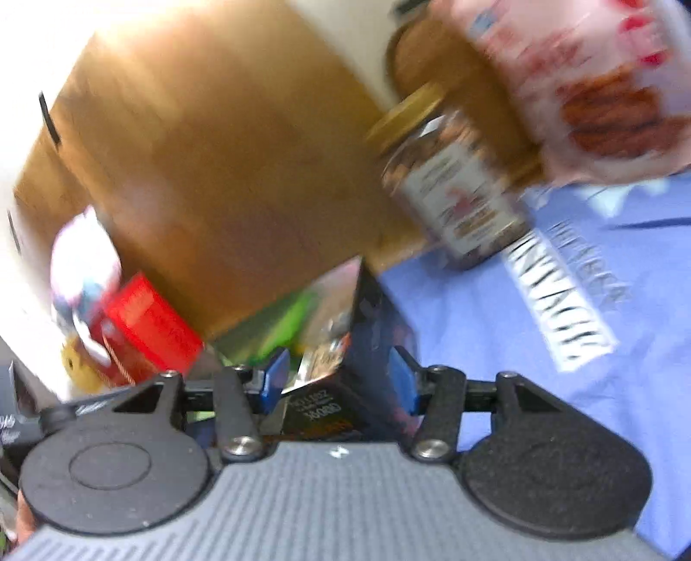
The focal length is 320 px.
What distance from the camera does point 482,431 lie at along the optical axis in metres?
0.146

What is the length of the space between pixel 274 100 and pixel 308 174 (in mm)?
99

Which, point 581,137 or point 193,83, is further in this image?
point 193,83

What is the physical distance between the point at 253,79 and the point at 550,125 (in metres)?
0.313

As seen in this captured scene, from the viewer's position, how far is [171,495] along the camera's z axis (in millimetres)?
39

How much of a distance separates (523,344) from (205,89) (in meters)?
0.403

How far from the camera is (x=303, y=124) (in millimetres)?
334

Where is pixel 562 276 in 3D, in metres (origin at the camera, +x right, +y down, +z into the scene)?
(0.160, 0.000, 0.187)

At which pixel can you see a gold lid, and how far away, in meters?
(407, 116), 0.246 meters

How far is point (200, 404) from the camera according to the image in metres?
0.084

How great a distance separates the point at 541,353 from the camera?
161mm

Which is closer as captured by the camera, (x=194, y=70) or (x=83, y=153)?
(x=194, y=70)

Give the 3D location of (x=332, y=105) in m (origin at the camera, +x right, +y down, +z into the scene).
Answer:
(-0.004, -0.189, 0.320)

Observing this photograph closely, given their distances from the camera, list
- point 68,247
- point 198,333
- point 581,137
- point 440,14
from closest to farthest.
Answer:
point 581,137, point 440,14, point 68,247, point 198,333

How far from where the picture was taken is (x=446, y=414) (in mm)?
68

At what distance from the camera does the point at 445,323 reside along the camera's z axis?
24.9 centimetres

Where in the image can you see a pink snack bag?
[582, 86]

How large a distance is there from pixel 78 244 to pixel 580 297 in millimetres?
575

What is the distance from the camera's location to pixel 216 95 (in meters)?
0.315
